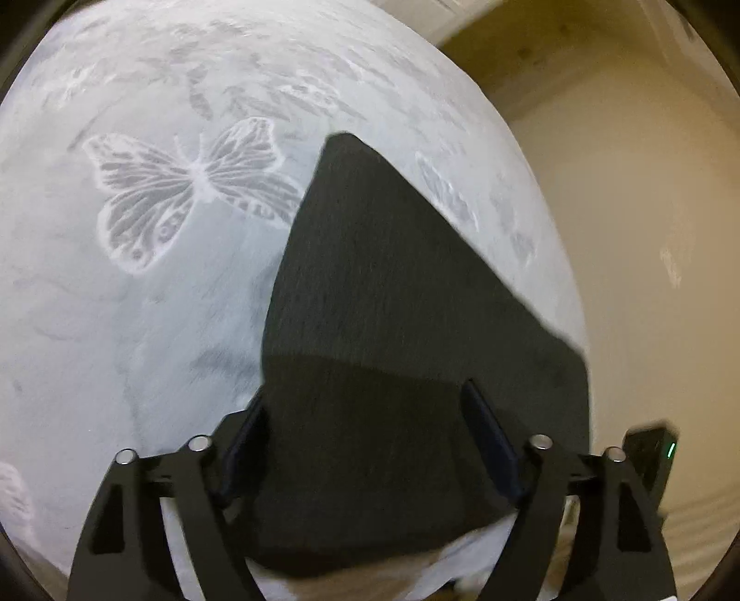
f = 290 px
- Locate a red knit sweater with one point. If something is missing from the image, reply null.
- null
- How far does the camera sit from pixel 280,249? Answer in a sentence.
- Relative to the camera, pixel 280,249 sits at a depth of 5.4 inches.
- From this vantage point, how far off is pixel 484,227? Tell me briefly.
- Pixel 484,227 is at a depth of 11.9 inches.
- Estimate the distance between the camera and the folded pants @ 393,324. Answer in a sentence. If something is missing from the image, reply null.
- In camera coordinates, the folded pants @ 393,324 have a depth of 6.0 inches.
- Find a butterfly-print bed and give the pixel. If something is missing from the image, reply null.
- 139,278
